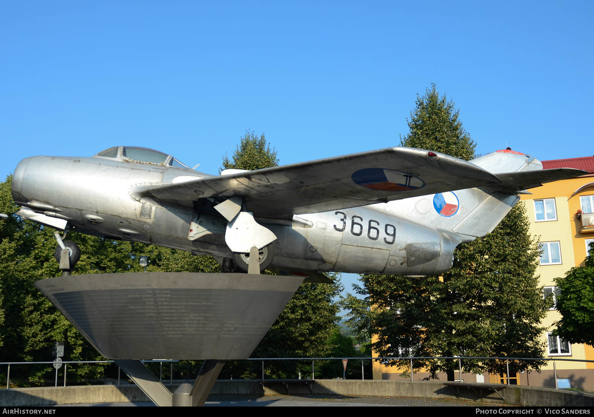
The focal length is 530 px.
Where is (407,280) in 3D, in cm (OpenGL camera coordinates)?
(538, -351, -2588)

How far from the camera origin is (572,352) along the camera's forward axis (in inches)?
1556

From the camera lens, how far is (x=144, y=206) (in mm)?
12094

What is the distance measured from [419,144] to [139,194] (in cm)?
1995

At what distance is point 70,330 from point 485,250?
88.3 ft

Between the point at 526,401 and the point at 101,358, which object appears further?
the point at 101,358

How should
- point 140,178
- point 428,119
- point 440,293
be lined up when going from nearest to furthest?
point 140,178 → point 440,293 → point 428,119

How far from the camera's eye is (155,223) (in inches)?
481

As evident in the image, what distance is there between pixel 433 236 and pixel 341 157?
5.77m

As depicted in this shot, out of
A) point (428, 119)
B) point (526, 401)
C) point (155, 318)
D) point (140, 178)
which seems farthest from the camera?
point (428, 119)

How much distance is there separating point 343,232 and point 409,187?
124 inches

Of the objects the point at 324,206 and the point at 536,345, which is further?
the point at 536,345

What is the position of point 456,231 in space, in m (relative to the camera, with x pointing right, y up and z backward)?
(4.65, -0.67, -15.52)

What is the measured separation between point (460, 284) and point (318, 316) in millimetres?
7722

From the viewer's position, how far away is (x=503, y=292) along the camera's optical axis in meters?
24.4

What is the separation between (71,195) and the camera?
471 inches

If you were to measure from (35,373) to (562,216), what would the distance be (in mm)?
41056

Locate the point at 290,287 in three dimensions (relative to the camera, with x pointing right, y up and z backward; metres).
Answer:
(-0.14, -1.65, -11.15)

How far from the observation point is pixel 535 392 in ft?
54.2

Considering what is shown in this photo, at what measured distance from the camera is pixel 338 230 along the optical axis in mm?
13625

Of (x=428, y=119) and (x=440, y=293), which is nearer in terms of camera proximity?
(x=440, y=293)

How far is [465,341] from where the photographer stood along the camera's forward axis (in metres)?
23.6

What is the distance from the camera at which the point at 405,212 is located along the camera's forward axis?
595 inches
